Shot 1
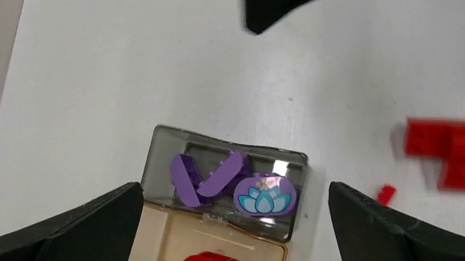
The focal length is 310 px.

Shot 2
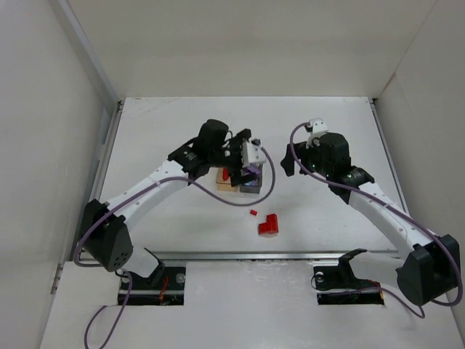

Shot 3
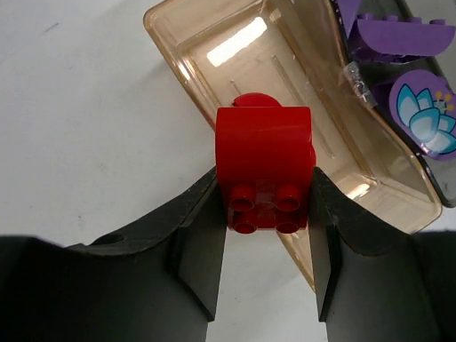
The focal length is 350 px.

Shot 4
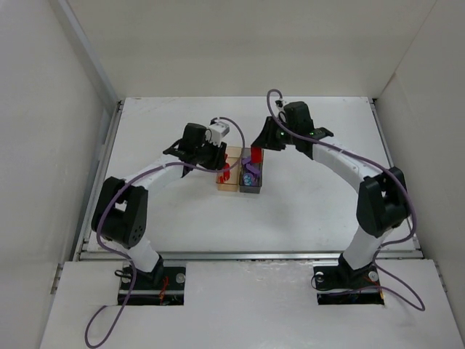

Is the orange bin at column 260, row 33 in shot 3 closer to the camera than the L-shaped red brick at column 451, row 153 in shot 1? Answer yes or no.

yes

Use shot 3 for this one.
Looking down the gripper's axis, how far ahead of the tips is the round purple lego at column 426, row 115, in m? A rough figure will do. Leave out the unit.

0.06

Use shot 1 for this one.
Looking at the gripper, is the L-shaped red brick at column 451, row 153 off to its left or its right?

right

